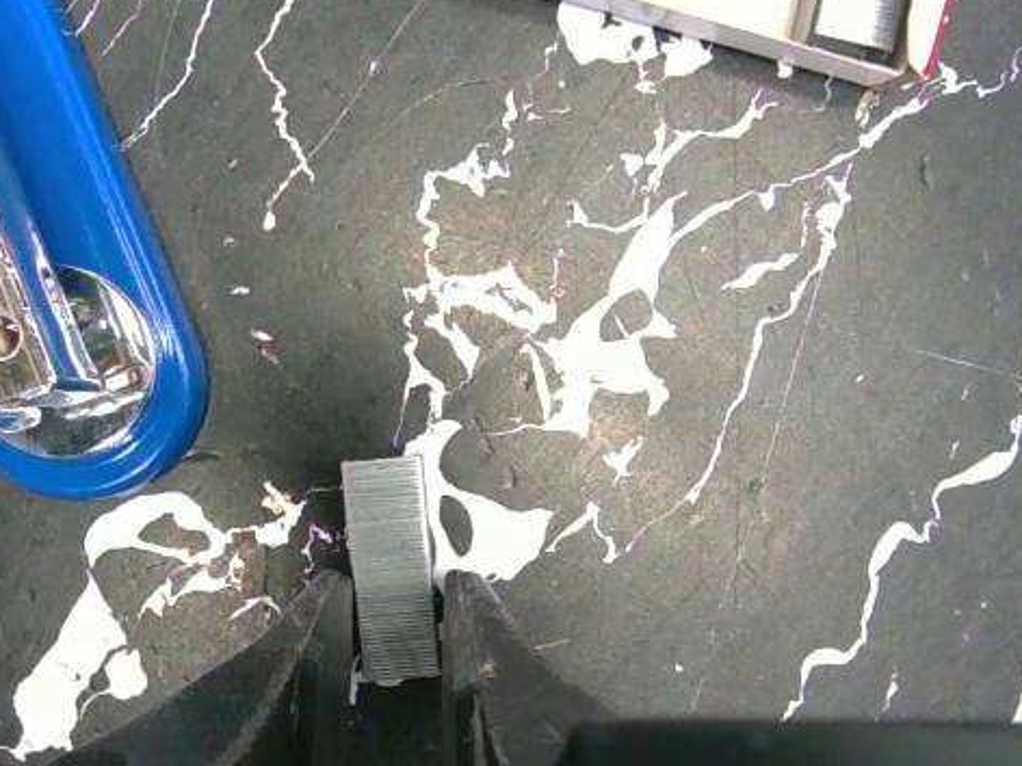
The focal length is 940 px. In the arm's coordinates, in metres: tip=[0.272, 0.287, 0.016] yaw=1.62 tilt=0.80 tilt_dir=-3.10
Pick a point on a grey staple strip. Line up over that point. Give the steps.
Grey staple strip: at (386, 503)
Going straight down, the gripper lands at: (393, 592)
Error right in the image ~ -0.001 m
Error up in the image ~ 0.014 m
Image right, in the arm's axes = (cos(yaw), sin(yaw)) = (cos(1.62), sin(1.62)) = (-0.049, 0.999)
Image up, in the arm's axes = (-sin(yaw), cos(yaw)) = (-0.999, -0.049)
Move = error right * image right + error up * image up = -0.001 * (-0.049, 0.999) + 0.014 * (-0.999, -0.049) = (-0.014, -0.002) m
New position = tip + move = (0.272, 0.287) + (-0.014, -0.002) = (0.258, 0.285) m
Distance to move = sqrt((-0.014)**2 + (-0.002)**2) = 0.014 m
Lined up already (within 0.02 m)? 0.014 < 0.02, so yes
